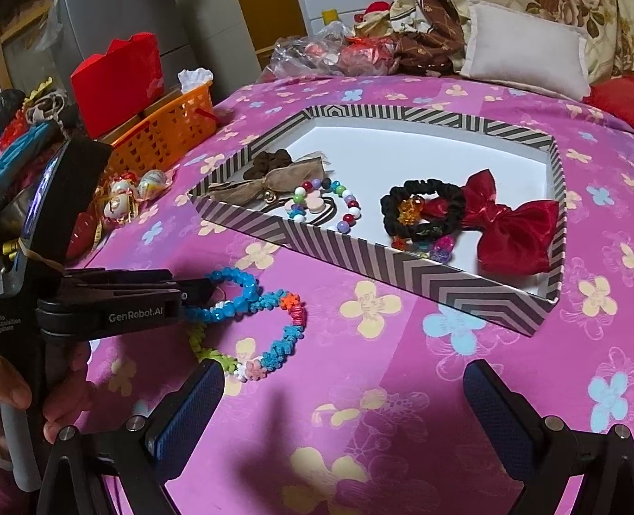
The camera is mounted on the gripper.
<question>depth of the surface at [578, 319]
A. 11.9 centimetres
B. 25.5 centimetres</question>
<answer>A</answer>
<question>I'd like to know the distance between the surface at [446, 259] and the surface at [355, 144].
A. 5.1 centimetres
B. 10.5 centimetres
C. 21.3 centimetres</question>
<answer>C</answer>
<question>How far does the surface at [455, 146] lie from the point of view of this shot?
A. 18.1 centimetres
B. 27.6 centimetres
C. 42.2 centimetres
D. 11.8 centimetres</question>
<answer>B</answer>
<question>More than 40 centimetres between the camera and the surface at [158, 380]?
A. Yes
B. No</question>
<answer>B</answer>
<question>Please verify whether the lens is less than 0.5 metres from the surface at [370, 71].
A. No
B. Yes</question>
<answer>A</answer>
